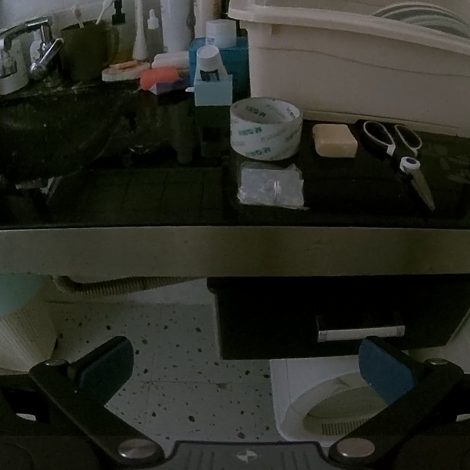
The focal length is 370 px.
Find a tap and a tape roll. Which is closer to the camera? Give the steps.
Tap: at (2, 65), depth ≈ 42.0 cm
Tape roll: at (266, 128), depth ≈ 37.0 cm
Comparison: 37.0 < 42.0
Closer: tape roll
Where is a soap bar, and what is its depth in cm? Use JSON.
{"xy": [334, 140], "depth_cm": 40.0}
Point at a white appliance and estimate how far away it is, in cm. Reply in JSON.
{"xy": [328, 404], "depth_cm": 69.9}
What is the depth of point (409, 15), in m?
0.365
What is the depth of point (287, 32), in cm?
37.5
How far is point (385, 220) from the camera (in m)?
0.333
